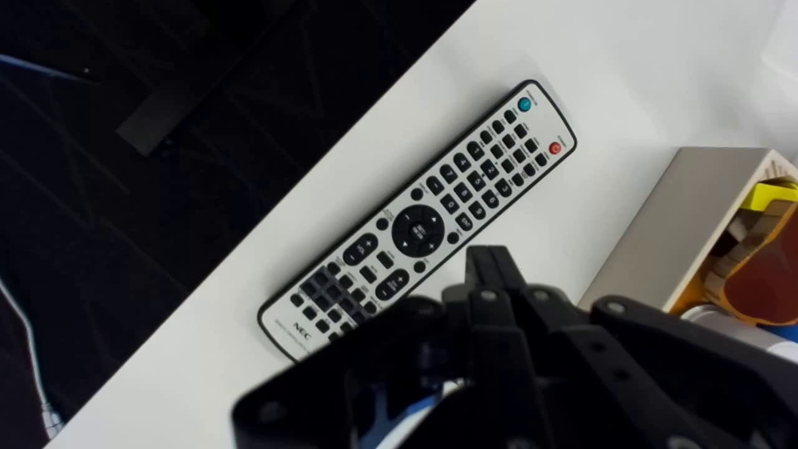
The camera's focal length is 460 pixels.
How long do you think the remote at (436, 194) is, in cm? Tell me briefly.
From one end to the other, the remote at (436, 194) is roughly 20.5 centimetres.

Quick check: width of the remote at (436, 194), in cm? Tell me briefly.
In reality, the remote at (436, 194) is 4.7 centimetres wide.

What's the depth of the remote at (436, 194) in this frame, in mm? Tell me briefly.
The distance between the lens and the remote at (436, 194) is 253 millimetres.

